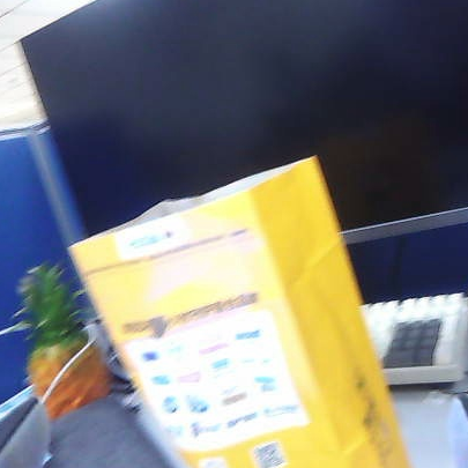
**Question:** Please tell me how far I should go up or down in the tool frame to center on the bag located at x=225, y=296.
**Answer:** 151 millimeters down

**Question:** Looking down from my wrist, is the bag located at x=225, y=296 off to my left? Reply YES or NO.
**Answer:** YES

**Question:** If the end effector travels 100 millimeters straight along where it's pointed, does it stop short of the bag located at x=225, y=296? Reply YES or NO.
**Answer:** YES

